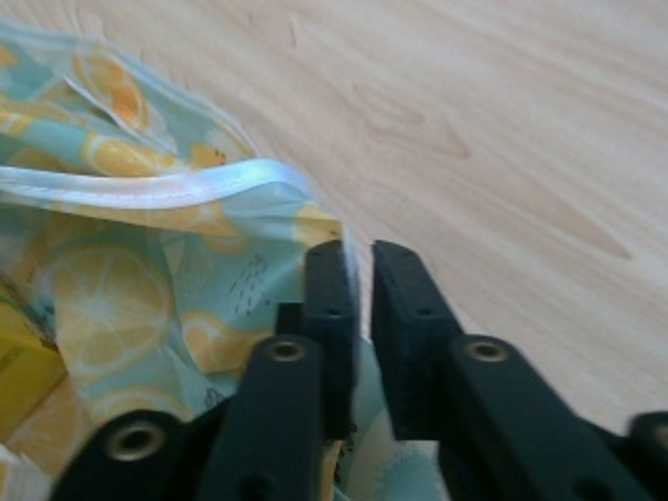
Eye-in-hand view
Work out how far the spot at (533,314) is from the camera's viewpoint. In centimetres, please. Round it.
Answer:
Around 16 centimetres
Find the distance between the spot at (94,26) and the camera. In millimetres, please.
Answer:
Around 224 millimetres
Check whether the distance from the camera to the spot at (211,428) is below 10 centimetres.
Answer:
Yes
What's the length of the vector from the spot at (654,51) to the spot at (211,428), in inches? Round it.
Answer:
Around 10 inches
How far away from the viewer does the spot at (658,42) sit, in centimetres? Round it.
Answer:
Around 22 centimetres
